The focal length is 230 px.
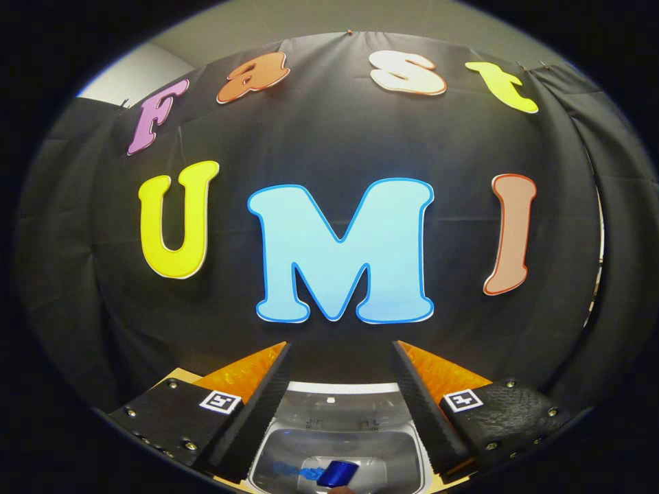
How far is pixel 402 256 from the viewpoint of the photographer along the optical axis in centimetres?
36.1

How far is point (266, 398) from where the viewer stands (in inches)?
3.12

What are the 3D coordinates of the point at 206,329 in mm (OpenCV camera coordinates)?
(-323, 239, 469)

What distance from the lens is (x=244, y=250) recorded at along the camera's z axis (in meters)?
0.415

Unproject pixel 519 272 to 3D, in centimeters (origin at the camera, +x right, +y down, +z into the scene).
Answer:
(43.2, 6.1, 35.8)

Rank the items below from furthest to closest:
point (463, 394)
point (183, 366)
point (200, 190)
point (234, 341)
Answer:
point (183, 366) → point (234, 341) → point (200, 190) → point (463, 394)

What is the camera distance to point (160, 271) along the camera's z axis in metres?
0.441

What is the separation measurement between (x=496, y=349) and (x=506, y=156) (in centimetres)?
55.3

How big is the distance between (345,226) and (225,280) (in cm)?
28.7

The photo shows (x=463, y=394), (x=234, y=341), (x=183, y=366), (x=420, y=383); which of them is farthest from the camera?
(x=183, y=366)

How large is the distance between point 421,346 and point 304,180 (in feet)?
1.522

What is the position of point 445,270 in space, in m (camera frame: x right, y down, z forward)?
(0.216, 0.049, 0.367)

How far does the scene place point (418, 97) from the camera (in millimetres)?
336

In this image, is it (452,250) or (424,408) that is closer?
(424,408)

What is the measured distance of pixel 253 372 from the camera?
0.321 ft

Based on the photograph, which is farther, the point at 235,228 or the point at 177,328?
the point at 177,328

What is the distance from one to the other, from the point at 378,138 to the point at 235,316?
1.692ft

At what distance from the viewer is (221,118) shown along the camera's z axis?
399 mm

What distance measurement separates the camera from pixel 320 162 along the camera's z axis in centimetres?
37.4

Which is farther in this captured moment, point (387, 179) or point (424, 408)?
point (387, 179)

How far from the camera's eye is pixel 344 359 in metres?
0.429

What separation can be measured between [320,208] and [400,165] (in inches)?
6.71

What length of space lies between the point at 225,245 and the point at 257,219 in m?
0.099
